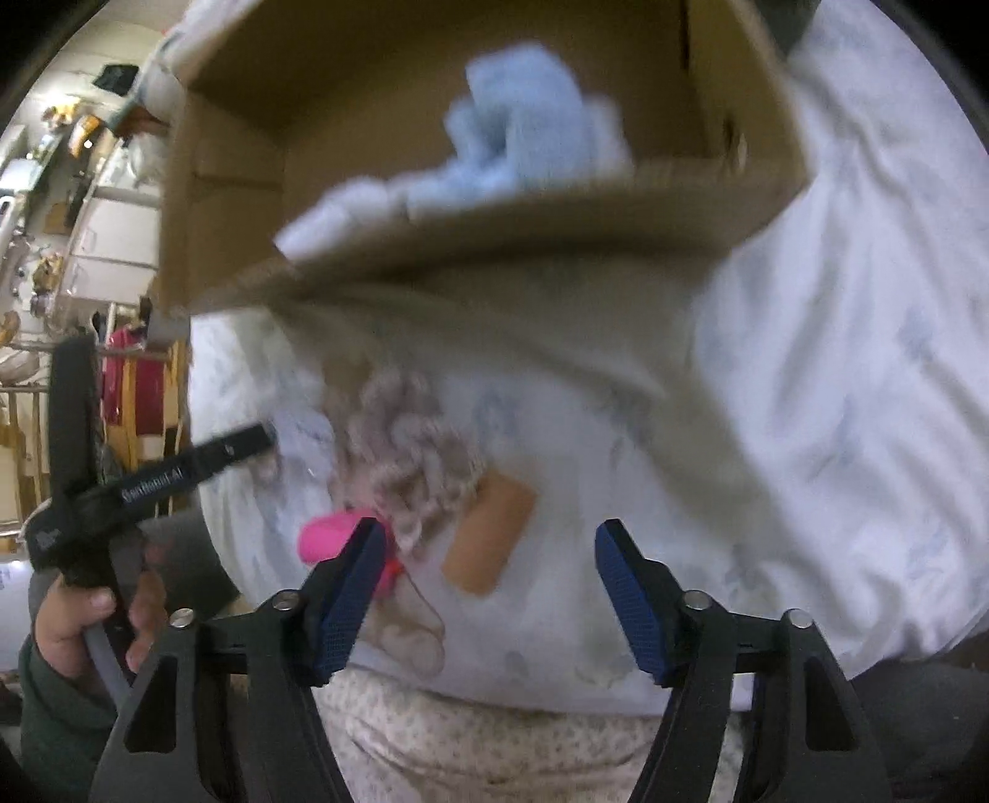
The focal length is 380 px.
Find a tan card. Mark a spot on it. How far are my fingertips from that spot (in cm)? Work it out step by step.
Where the fingertips would meet: at (494, 532), depth ≈ 12.9 cm
Tan card: at (492, 535), depth ≈ 15.6 cm
Ahead = object depth − fingertip depth = 15.6 − 12.9 = 2.7 cm
Right of the fingertips ≈ -0.1 cm
Down from the fingertips ≈ 0.9 cm
Distance = √(ahead² + right² + down²) = √(2.7² + (-0.1)² + 0.9²) = 2.8 cm
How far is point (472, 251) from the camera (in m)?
0.132
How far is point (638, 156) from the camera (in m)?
0.121
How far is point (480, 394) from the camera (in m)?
0.165
